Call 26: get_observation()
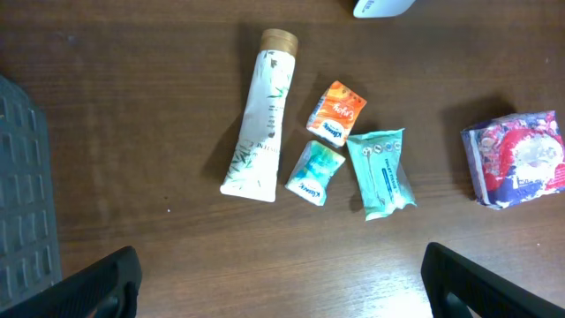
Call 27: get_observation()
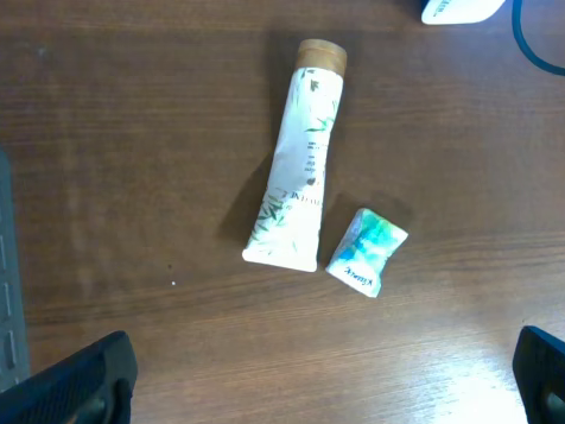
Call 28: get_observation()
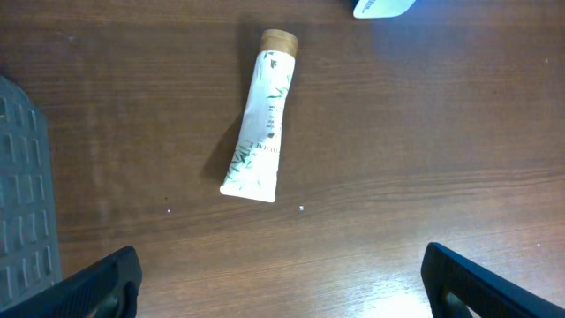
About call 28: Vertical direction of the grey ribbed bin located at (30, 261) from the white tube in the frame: down
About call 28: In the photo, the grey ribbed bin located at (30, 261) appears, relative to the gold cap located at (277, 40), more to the left.
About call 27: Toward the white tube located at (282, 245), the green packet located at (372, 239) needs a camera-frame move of 83 millimetres left, 5 millimetres down and 10 millimetres back.
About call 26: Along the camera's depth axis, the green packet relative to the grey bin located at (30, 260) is farther.
